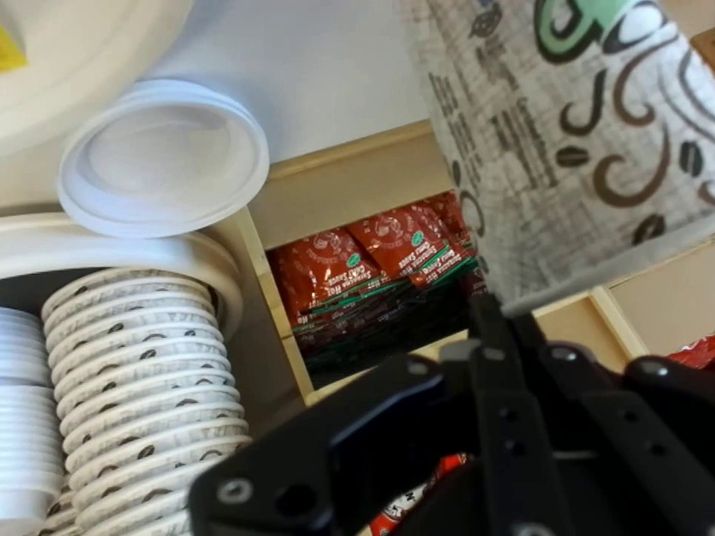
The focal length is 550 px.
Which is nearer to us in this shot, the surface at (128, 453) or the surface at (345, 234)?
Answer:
The surface at (128, 453) sits closer.
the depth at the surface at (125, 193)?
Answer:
Roughly 274 millimeters.
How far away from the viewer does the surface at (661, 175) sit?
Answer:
Estimated at 108 millimeters.
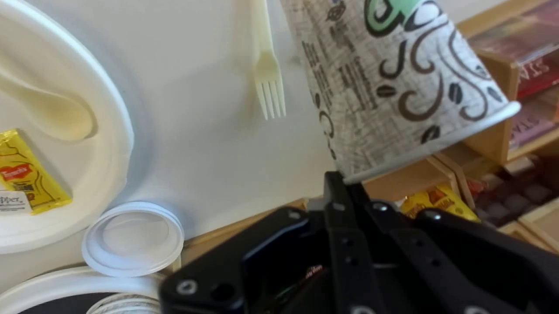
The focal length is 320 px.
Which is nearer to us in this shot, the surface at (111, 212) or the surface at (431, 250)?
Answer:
The surface at (431, 250) sits closer.
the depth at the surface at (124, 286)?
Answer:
Roughly 334 millimeters.
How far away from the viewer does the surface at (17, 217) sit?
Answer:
Estimated at 285 millimeters.
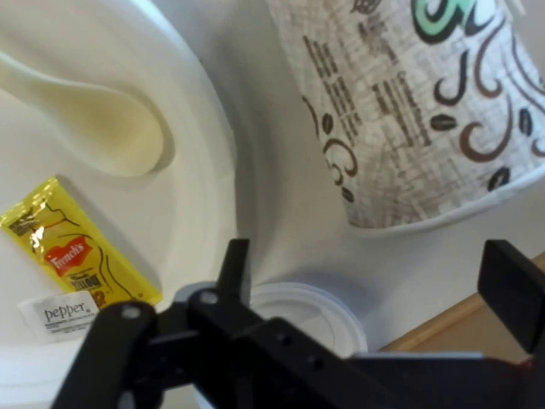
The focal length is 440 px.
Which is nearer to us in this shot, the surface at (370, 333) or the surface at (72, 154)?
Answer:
The surface at (72, 154) sits closer.
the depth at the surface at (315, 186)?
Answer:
Roughly 216 millimeters.
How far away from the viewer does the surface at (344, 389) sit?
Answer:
Estimated at 75 millimeters.
